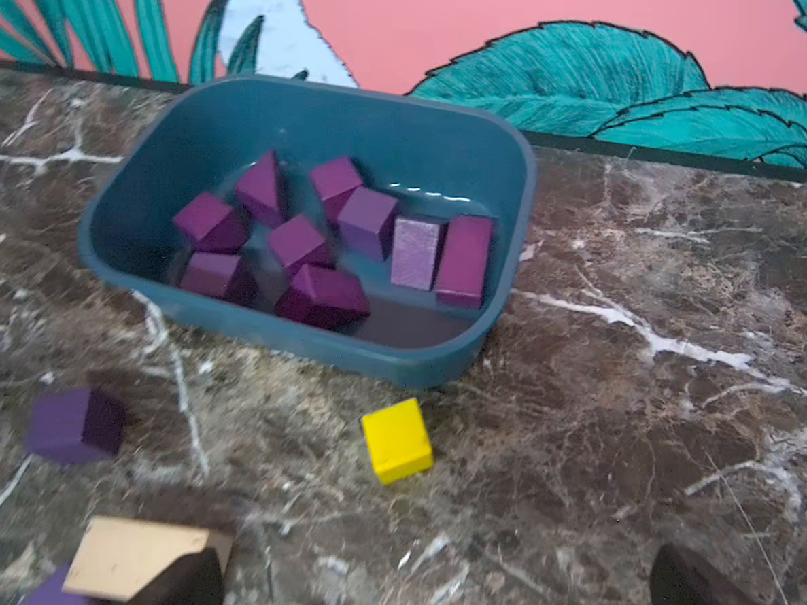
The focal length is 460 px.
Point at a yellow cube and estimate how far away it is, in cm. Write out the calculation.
Pixel: (397, 440)
Edge pixels: (368, 451), (428, 433)
Span in pixels = √((428 − 368)² + (451 − 433)²) = 63 px
Real span ≈ 3.1 cm
Distance from the camera = focal length × real span / span in pixels = 460 × 3.1 / 63 = 22.6 cm
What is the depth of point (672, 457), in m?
0.24
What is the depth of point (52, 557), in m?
0.24
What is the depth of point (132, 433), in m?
0.27
